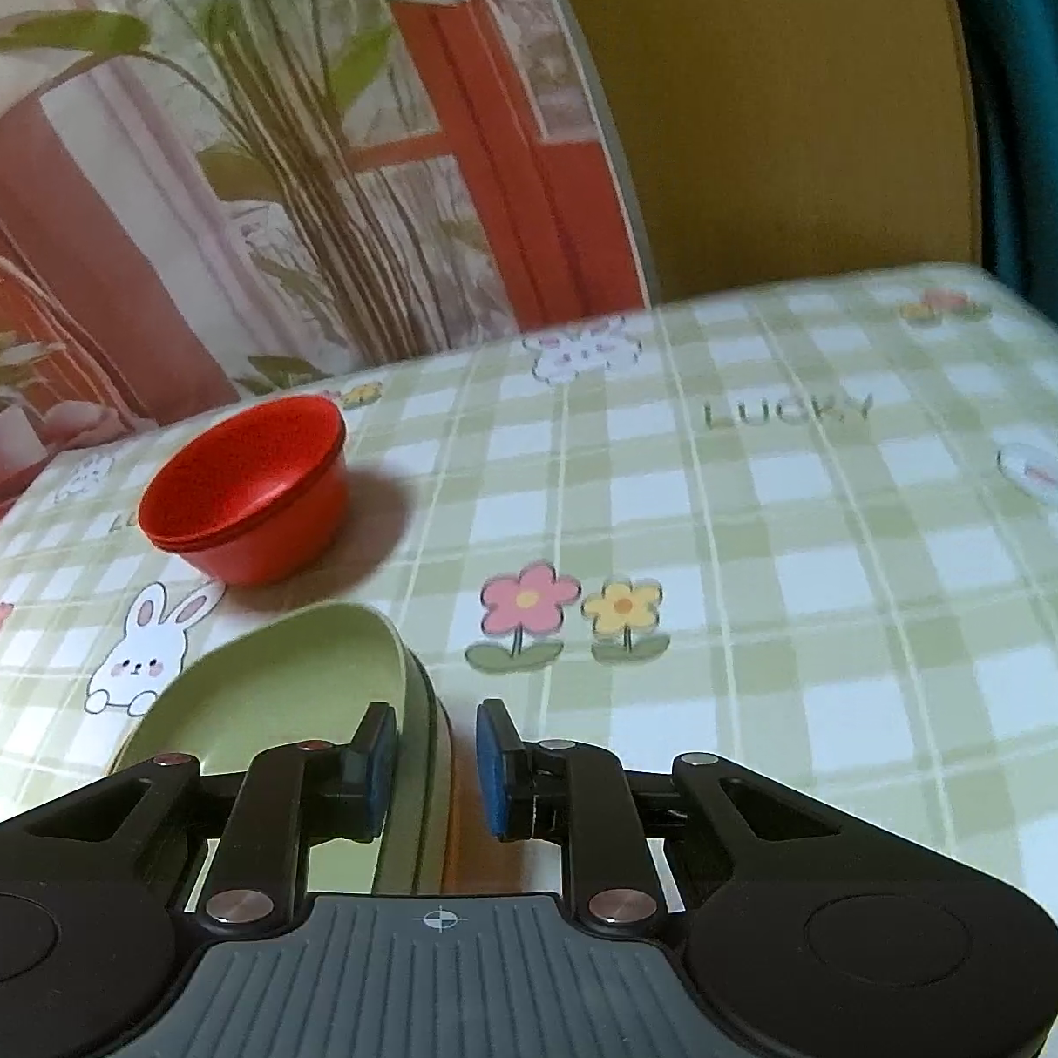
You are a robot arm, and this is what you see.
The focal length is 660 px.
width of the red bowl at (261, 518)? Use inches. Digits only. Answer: 3.8
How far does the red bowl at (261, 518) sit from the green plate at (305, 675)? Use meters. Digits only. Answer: 0.098
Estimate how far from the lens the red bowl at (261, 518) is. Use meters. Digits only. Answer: 0.280
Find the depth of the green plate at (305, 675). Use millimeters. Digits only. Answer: 208
